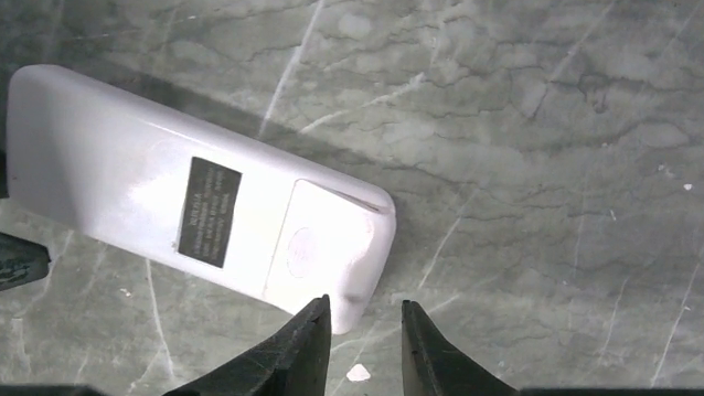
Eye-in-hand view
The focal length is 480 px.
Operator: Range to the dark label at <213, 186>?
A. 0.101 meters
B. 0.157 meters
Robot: B
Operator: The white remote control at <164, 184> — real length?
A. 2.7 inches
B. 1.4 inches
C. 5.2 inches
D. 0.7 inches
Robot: C
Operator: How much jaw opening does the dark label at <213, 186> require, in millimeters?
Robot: 17 millimeters
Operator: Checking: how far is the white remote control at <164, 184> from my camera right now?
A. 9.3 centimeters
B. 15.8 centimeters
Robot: B
